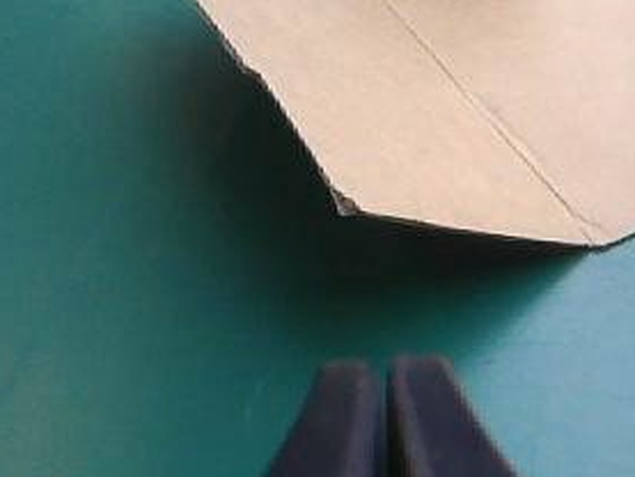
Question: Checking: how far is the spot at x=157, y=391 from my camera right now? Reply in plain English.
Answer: In camera coordinates, the spot at x=157, y=391 has a depth of 32.6 centimeters.

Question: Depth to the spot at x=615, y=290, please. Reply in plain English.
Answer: The distance between the lens and the spot at x=615, y=290 is 33.1 centimeters.

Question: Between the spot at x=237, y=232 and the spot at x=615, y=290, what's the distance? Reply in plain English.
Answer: Measured point to point, the spot at x=237, y=232 and the spot at x=615, y=290 are 11.8 centimeters apart.

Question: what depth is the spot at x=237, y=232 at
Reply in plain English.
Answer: Measured from the camera, the spot at x=237, y=232 is 36.1 centimeters away.

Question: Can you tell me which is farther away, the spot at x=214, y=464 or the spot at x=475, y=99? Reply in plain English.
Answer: Seen from the camera, of the spot at x=214, y=464 and the spot at x=475, y=99 the further one is the spot at x=475, y=99.

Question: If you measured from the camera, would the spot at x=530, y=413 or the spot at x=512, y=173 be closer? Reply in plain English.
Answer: Between the spot at x=512, y=173 and the spot at x=530, y=413, the nearer to the camera turns out to be the spot at x=530, y=413.

